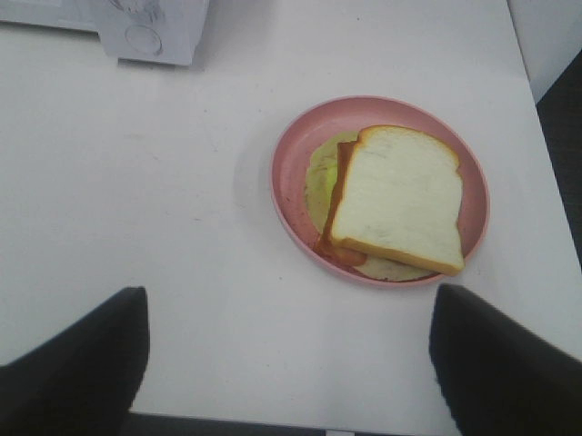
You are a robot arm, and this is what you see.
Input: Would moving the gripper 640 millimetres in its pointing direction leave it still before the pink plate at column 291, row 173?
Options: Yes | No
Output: No
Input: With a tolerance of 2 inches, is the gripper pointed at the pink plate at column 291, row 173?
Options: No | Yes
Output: No
